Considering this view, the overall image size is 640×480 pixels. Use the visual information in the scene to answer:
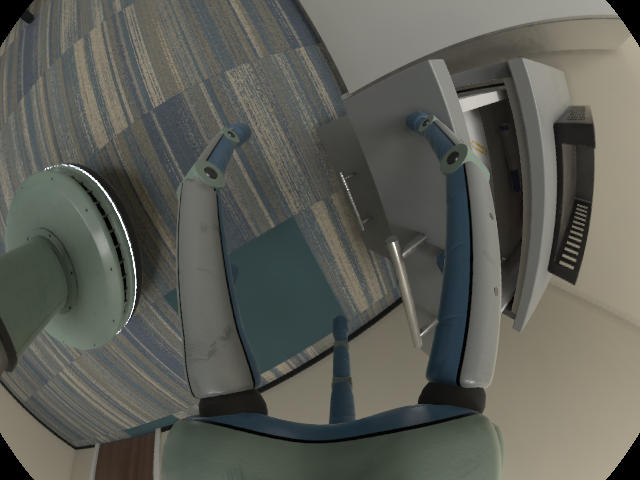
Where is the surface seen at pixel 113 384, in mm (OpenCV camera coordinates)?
(-918, 642, 543)

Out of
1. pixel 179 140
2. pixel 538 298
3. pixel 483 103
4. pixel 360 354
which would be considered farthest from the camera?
pixel 360 354

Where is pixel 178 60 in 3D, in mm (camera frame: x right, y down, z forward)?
(-414, -525, 415)

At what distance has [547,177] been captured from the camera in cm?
15.4

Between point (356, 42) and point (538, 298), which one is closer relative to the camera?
point (538, 298)

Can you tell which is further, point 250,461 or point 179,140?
point 179,140

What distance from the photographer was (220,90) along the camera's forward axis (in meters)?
0.499

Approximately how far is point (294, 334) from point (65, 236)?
2.575 ft

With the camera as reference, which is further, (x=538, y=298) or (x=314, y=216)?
(x=314, y=216)

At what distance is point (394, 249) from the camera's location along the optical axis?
18.4cm

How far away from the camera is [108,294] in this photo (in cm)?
29.5

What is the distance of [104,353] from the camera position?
51.4 cm

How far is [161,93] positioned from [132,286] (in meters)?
0.524

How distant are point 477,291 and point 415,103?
13.9 cm

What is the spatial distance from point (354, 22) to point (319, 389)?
115.4 centimetres

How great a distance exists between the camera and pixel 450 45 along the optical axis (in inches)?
9.24

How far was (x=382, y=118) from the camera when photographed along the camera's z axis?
16.2cm

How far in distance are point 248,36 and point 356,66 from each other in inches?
14.17

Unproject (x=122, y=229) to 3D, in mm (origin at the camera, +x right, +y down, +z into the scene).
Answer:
(-402, -21, 334)

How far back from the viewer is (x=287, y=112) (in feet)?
1.935

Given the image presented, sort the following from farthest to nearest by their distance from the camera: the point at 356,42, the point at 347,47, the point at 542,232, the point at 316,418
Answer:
the point at 316,418 > the point at 347,47 > the point at 356,42 > the point at 542,232

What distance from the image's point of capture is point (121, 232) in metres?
0.329

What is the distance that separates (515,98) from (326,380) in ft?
3.115
